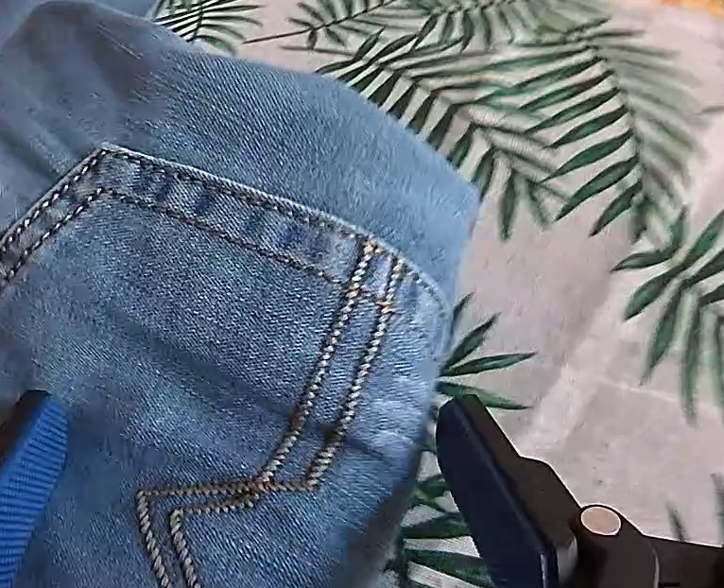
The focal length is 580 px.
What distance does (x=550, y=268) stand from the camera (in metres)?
0.176

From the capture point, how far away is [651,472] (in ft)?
0.448

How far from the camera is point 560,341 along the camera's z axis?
0.532 ft

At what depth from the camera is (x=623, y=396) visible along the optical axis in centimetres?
15.0

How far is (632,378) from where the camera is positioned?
0.499 ft

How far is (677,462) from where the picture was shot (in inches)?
5.37
